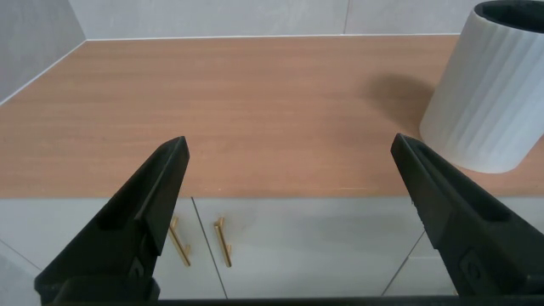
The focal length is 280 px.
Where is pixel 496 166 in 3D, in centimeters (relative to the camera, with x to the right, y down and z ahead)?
(34.6, 1.5, 41.6)

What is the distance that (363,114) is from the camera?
550 mm

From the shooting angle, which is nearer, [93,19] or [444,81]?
[444,81]

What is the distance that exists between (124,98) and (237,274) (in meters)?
0.476

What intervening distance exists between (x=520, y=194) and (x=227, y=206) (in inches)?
17.86

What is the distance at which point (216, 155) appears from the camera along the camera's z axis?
45.9 centimetres

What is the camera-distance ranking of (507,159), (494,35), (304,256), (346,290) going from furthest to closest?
(346,290), (304,256), (507,159), (494,35)

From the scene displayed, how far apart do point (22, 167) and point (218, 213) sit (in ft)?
1.072

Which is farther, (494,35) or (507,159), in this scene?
(507,159)

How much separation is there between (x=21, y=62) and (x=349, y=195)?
80.9cm

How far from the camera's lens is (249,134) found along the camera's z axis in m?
0.499

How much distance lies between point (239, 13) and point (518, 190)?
0.788 metres

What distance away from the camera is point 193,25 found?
844mm

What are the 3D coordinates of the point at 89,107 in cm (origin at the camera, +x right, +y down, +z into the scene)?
(-38.0, -10.2, 57.2)

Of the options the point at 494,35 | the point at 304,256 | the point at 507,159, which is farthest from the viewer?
the point at 304,256

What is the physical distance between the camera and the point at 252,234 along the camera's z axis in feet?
1.656

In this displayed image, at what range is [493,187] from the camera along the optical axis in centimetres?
40.8

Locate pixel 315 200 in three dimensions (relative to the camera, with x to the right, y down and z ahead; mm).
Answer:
(69, 68, 428)

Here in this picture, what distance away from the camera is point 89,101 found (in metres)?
0.589

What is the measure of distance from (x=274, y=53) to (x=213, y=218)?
52.2cm

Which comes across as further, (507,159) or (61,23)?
(61,23)

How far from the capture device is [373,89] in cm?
62.4

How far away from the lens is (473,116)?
384mm
